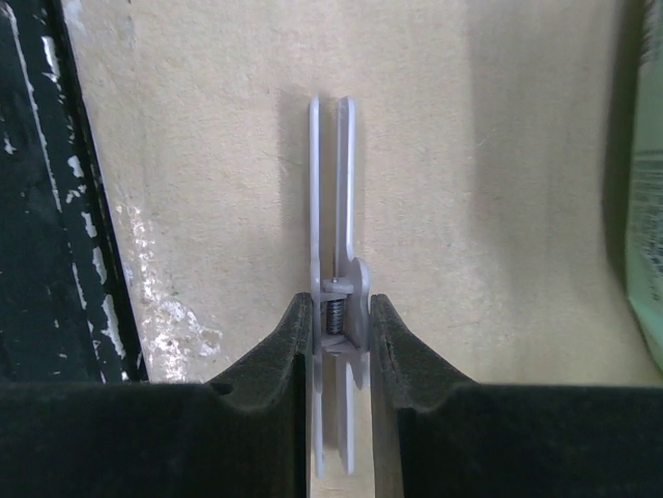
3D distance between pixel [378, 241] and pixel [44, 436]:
0.157 m
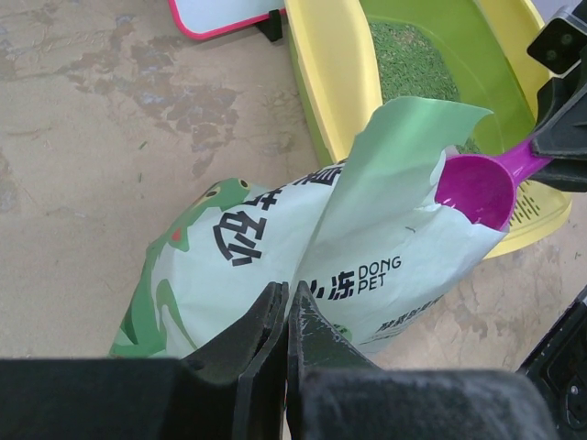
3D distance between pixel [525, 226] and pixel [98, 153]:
0.415 m
